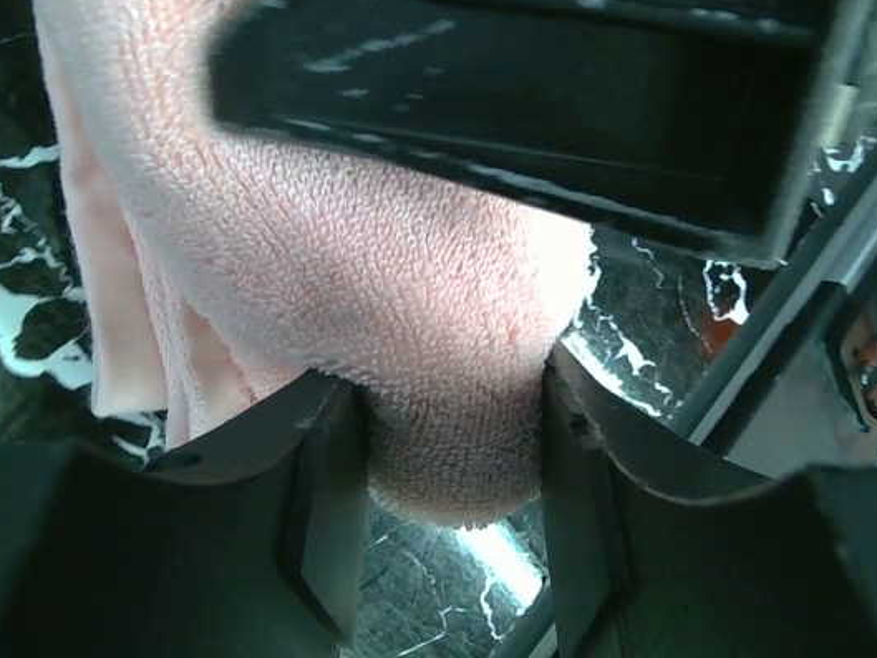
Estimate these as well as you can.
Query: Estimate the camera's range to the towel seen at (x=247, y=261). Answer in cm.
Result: 10.6 centimeters
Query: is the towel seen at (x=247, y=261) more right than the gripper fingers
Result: No
